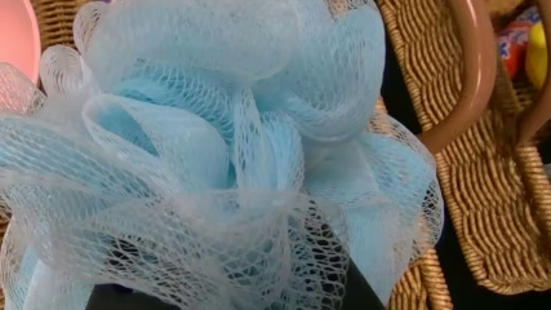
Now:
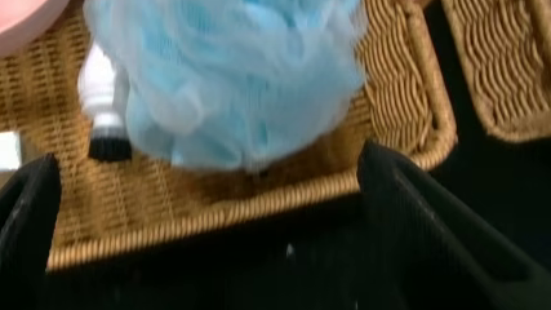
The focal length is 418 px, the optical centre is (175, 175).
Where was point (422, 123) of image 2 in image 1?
[415, 300]
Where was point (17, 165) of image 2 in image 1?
out of view
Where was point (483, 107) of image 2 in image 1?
[473, 256]
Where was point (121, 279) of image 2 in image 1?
out of view
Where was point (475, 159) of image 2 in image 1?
out of view
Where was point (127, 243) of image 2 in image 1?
out of view
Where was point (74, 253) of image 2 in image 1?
out of view
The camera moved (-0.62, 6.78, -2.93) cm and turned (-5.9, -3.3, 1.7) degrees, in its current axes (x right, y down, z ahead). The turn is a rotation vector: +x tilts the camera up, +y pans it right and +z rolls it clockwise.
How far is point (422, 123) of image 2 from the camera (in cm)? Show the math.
In image 1: (415, 300)
Lens distortion: small
Without the rotation = (415, 300) rotated by (5.9, 3.3, -1.7) degrees = (445, 250)
Parallax in y = 250 - 123 = 127 px
Pixels from centre = 250 - 175 = 75 px
Depth = (focal length × move down - pixels from centre × move ahead) / parallax = (418 × 6.78 - 75 × (-2.93)) / 127 = (2834.04 - (-219.75)) / 127 = 3053.79 / 127 = 24.0 cm
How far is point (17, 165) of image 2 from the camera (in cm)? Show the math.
In image 1: out of view, so can't triangulate
Estimated depth ≈ 20.3 cm
